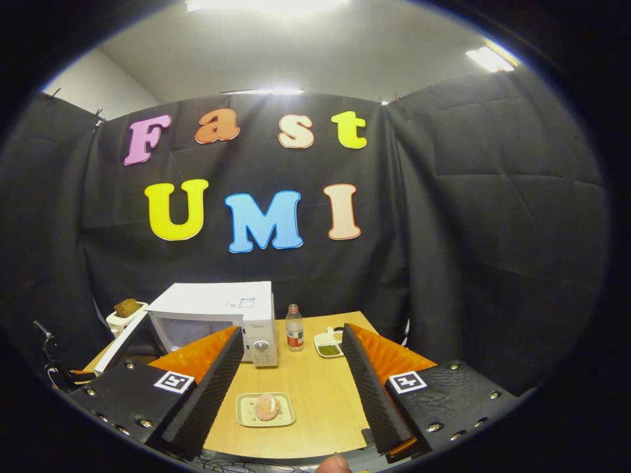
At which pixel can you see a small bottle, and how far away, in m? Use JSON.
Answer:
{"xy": [294, 328], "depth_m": 0.617}

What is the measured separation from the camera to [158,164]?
0.739 metres

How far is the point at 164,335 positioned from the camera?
477 millimetres

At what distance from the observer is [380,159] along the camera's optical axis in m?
1.046

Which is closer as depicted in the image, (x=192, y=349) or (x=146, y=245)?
(x=192, y=349)

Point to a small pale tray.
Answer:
[247, 414]

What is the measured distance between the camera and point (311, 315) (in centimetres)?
99.1

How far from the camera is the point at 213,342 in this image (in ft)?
0.354

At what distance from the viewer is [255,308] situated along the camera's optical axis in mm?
546

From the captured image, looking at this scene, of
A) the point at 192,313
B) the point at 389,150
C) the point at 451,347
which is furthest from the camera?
the point at 389,150

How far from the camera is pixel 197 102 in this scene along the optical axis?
0.759 meters

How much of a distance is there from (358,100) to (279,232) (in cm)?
103.8

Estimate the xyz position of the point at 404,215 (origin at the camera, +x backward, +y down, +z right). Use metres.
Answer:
(-1.004, -0.121, 0.458)

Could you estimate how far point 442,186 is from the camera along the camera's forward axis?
78.6 cm

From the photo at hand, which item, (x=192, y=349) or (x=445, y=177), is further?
(x=445, y=177)

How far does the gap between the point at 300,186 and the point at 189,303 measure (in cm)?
72.0

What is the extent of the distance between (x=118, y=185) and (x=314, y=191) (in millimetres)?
1023

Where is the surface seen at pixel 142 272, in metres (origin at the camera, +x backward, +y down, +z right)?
(-0.751, 0.196, -0.838)

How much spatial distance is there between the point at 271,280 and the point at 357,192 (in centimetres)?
64.7
